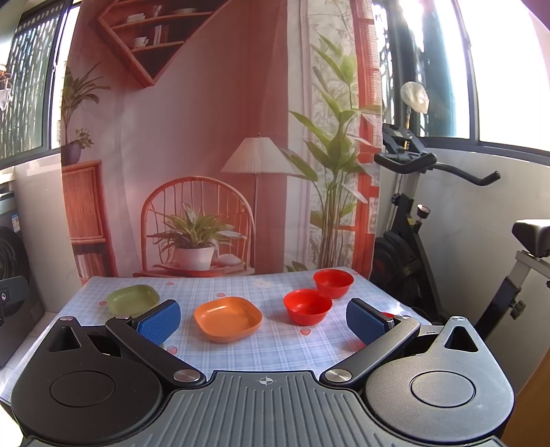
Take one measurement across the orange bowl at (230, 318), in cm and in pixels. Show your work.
Physical size ≈ 14.7 cm
Edge pixels: (200, 328), (258, 309)
Apparent size = √((258 - 200)² + (328 - 309)²) = 61 px
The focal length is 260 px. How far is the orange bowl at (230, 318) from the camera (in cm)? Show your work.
Depth = focal length × physical size / apparent size = 260 × 14.7 / 61 = 62.7 cm
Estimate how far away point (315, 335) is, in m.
0.558
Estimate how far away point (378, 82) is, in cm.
81.4
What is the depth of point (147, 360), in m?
0.061
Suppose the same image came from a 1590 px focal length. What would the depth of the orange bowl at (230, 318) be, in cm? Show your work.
Depth = focal length × physical size / apparent size = 1590 × 14.7 / 61 = 383.2 cm
